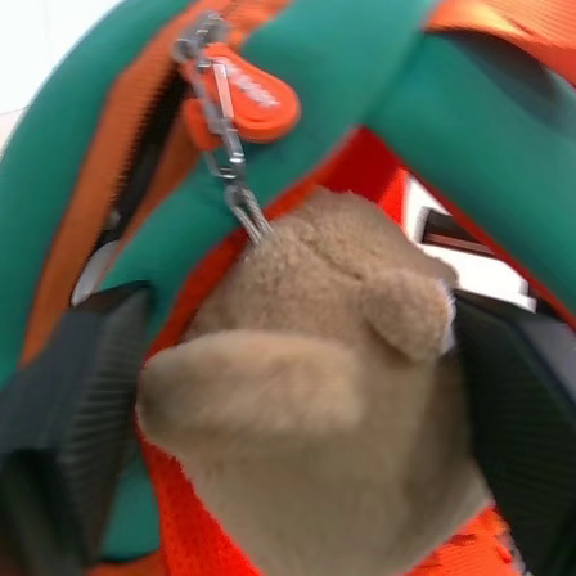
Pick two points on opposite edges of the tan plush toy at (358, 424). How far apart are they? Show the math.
Real span ≈ 6.3 cm
Edge pixels: (228, 272), (454, 535)
Apparent span = √((454 − 228)² + (535 − 272)²) = 347 px
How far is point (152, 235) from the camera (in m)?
0.10
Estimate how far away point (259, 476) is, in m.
0.08
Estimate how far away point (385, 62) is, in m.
0.10
